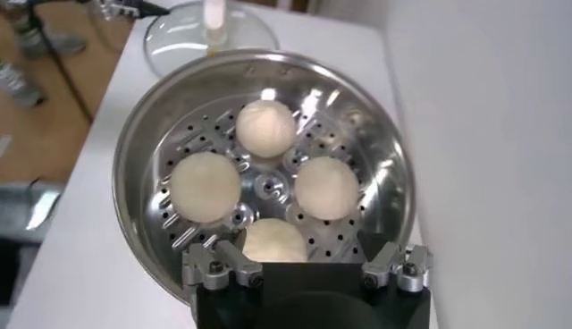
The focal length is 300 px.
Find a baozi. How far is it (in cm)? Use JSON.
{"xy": [204, 185], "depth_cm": 29.4}
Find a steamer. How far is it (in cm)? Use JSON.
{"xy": [134, 169], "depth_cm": 29.2}
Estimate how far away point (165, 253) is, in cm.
29.4
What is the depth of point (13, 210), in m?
0.950
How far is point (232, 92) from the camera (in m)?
0.398
